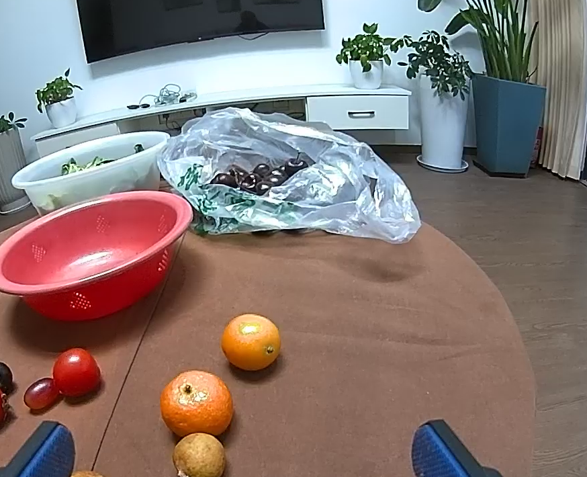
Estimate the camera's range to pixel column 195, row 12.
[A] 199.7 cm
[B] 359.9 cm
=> [A]
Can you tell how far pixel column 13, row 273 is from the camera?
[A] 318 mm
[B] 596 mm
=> [A]
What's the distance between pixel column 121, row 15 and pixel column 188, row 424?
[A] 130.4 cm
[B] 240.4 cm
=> [B]
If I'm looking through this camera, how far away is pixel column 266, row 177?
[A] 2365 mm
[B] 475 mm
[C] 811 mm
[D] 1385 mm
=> [B]
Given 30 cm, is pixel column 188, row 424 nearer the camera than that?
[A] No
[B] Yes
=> [B]
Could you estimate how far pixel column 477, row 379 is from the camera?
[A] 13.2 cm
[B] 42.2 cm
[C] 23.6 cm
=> [C]
